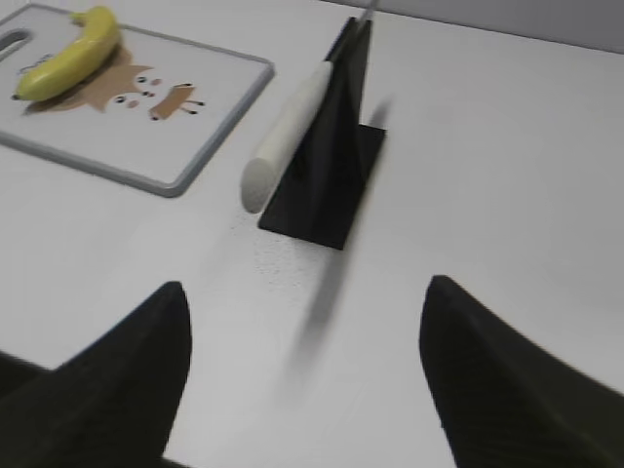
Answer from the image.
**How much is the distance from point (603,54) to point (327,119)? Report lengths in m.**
0.437 m.

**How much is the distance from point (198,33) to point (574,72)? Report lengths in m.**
0.454 m.

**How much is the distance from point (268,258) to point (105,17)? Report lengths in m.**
0.380 m.

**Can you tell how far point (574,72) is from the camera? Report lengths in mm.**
559 mm.

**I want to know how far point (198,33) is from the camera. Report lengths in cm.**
60.5 cm.

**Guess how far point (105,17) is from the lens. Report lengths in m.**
0.567 m.

